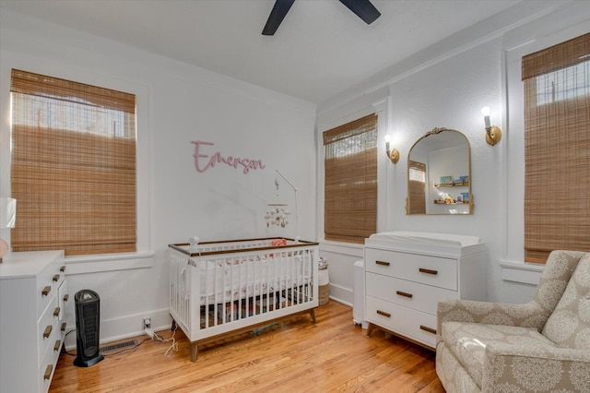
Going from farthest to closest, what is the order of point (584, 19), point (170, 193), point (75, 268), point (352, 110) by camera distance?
point (352, 110) > point (170, 193) > point (75, 268) > point (584, 19)

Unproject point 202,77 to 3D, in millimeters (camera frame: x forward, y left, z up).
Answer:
(2834, 958, 1235)

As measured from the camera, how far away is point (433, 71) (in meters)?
2.50

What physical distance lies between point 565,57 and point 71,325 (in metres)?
4.05

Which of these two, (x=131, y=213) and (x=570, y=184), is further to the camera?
(x=131, y=213)

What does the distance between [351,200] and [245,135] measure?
1452 millimetres

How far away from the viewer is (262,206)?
3246 mm

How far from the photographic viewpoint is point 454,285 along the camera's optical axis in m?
1.88

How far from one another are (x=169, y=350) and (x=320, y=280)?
65.5 inches

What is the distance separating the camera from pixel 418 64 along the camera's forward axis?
8.54 ft

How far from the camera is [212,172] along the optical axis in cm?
290

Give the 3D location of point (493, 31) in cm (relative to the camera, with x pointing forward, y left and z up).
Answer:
(210, -152, 126)

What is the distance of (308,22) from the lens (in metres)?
2.13

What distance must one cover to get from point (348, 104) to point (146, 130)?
7.37ft

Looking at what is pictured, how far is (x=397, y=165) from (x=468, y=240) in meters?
1.01

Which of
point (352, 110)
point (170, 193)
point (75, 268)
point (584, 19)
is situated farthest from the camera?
point (352, 110)

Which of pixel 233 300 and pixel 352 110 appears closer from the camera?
pixel 233 300

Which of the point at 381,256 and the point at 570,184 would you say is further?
the point at 381,256

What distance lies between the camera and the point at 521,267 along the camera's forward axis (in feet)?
6.25

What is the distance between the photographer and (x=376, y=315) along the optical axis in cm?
235

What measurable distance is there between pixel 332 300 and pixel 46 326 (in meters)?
2.69

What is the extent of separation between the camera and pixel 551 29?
1.84 meters

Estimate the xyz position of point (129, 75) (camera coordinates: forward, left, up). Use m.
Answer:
(2.46, 1.49, 1.09)
